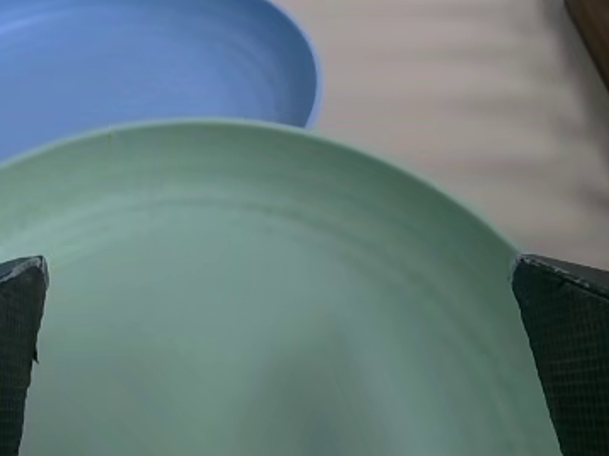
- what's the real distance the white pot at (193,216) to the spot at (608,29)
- no white pot in this image
- Find the distance between the spot at (421,105) and the camera.
- about 26.5 cm
- Taking depth into account, what's the distance between the spot at (536,55) and the blue plate at (65,83)?
- about 19.7 cm
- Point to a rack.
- no rack in this image
- Find out if the green plate at (234,405) is farther than 8.3 cm from the camera
Write 1 for yes and 0 for no.
- 1
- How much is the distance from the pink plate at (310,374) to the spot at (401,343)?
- not in the image
